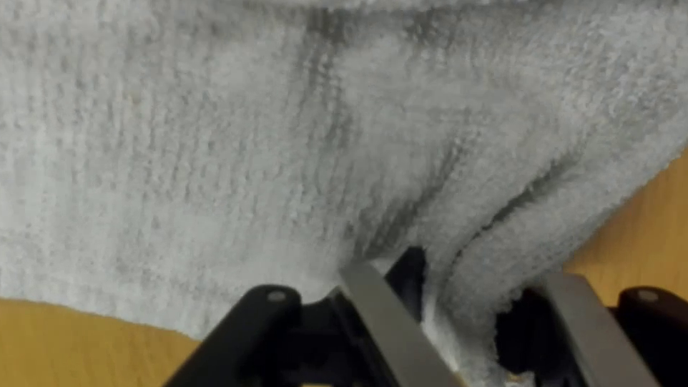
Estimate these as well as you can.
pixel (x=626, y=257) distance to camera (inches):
6.5
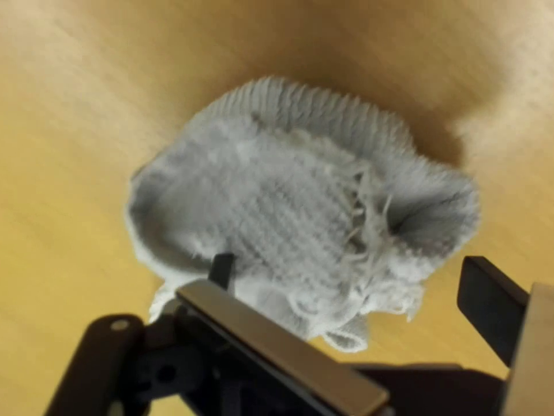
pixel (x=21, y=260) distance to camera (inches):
13.1
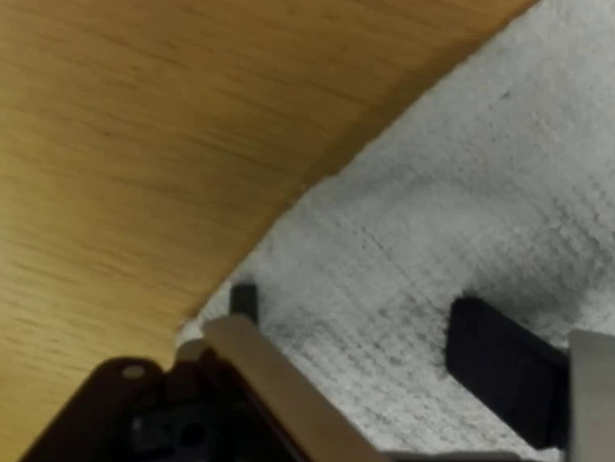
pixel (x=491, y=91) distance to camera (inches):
5.6
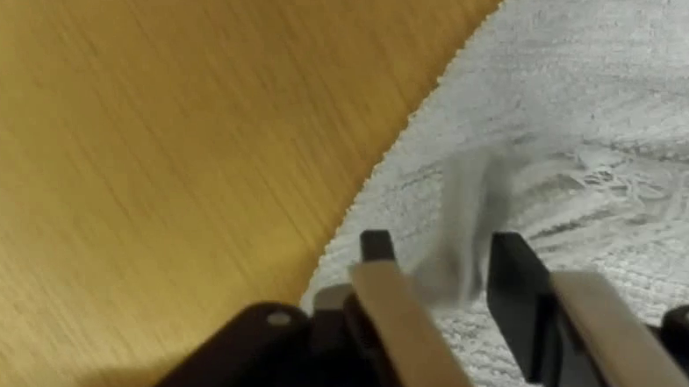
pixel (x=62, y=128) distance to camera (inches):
9.5
